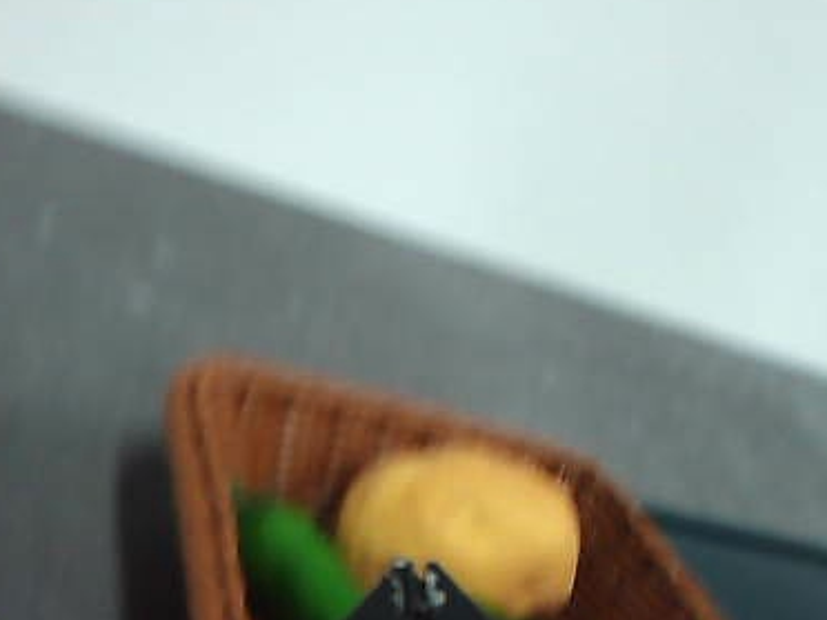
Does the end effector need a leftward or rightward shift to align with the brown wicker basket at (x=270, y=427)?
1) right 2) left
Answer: 2
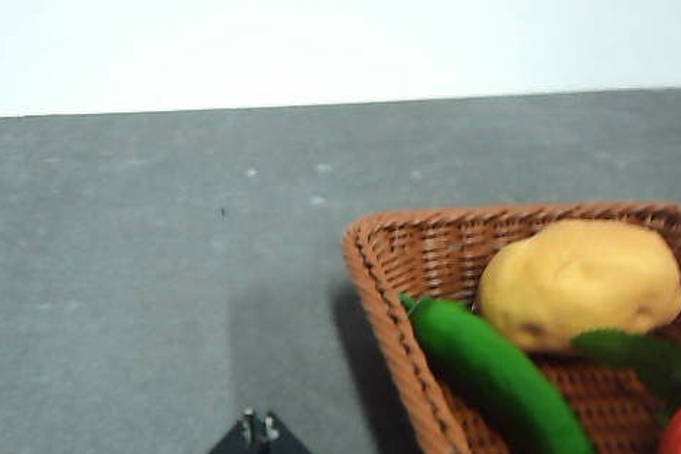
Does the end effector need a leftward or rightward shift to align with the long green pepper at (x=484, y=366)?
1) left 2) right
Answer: 2
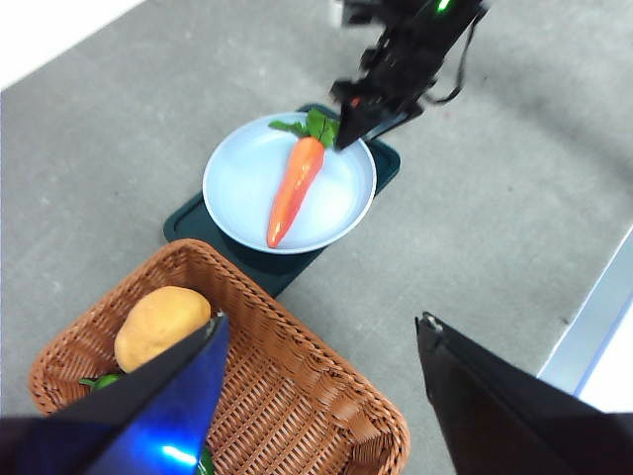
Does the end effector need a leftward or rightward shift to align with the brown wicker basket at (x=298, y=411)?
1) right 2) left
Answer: 2
